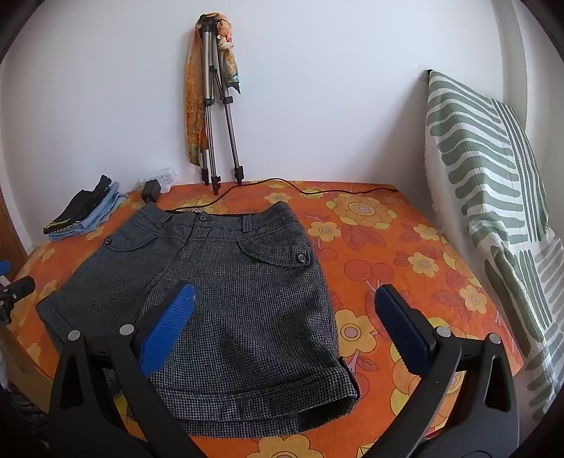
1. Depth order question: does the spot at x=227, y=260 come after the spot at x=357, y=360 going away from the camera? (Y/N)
Y
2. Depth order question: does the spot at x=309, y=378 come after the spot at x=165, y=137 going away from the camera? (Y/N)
N
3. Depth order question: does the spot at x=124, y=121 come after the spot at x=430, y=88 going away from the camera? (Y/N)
Y
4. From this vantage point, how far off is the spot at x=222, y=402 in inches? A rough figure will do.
about 6 inches
